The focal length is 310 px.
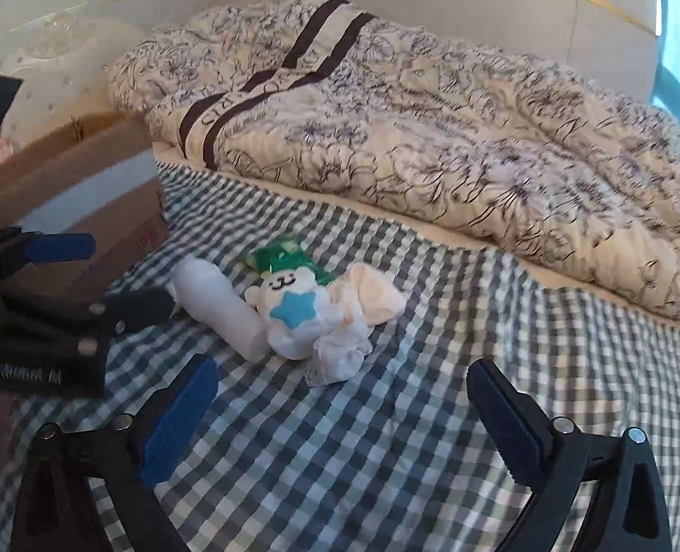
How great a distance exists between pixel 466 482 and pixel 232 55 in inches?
35.54

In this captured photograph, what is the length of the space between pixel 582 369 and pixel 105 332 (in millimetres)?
305

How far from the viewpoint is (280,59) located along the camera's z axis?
0.575 metres

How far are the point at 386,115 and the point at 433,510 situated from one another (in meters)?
0.471

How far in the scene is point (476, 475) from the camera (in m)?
0.138

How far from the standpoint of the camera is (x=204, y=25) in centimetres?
58.6

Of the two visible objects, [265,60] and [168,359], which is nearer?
[168,359]

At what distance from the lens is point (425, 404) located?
18.4 centimetres

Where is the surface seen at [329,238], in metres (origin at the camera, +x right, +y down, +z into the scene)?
(-0.011, -0.038, 0.308)

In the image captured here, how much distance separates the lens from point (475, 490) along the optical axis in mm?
131

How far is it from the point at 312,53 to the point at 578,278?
0.691 metres

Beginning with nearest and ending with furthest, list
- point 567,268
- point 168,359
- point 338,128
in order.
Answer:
point 168,359 → point 567,268 → point 338,128

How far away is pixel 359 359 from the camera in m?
0.195

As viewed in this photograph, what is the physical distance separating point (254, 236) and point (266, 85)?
43.0 cm

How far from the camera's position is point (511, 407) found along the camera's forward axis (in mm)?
78

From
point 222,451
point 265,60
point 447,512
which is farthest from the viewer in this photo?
point 265,60

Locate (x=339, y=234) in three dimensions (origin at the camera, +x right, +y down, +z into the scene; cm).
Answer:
(-0.1, -4.3, 31.5)

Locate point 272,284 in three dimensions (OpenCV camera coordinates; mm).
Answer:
(-45, 6, 201)

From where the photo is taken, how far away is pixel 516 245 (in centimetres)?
28.7

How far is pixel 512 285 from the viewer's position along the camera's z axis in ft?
0.798

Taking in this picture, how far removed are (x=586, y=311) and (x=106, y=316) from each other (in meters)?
0.348

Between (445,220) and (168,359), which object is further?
(445,220)

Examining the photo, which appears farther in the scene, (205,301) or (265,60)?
(265,60)
